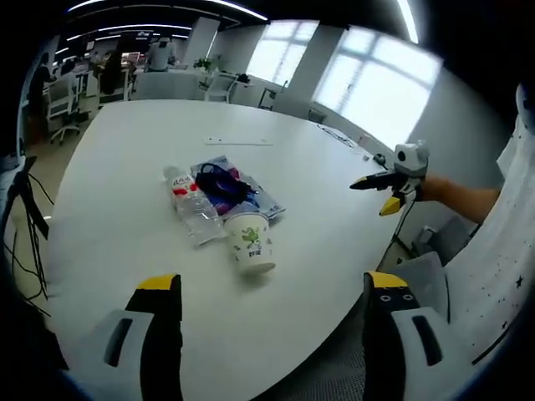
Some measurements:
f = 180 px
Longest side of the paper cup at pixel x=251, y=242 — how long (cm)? 9.1
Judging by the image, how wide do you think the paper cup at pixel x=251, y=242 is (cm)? 5.8
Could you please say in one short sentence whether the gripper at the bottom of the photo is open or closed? The gripper is open, with its two fingers wide apart.
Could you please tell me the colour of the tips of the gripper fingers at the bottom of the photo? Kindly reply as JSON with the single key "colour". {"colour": "yellow"}
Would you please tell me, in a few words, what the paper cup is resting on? The large table
